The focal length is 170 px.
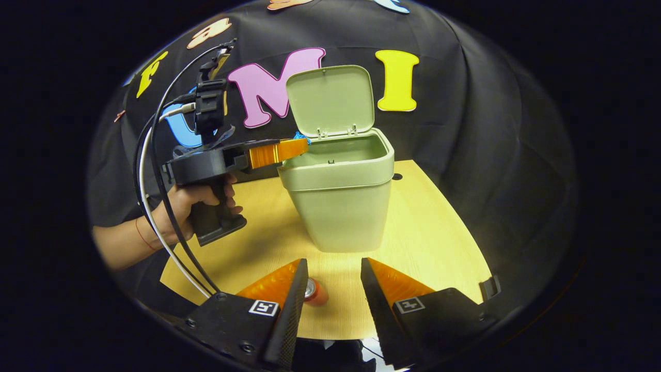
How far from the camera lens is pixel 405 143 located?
2.032 feet

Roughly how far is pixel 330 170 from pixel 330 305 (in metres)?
0.29

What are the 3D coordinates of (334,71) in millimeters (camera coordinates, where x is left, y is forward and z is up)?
(-9, 264, 291)

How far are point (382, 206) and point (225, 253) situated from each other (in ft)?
1.59

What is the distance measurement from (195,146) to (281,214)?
54.9cm

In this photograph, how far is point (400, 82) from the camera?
40.9cm

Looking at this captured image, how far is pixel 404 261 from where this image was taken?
12.35 inches

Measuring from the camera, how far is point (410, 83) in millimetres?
406

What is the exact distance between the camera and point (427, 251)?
318mm

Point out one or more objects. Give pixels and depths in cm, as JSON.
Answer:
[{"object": "pop can", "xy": [313, 291], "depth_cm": 20.5}, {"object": "wooden bench", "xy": [428, 237], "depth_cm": 34.8}]

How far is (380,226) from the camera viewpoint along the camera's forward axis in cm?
29.4

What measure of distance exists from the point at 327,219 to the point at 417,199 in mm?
334

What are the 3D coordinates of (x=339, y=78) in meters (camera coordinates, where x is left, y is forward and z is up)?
(-0.019, 0.277, 0.275)

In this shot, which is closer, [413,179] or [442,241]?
[442,241]

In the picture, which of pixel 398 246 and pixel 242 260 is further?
pixel 242 260

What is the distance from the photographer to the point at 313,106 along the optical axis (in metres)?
0.33

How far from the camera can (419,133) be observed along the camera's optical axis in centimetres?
56.9
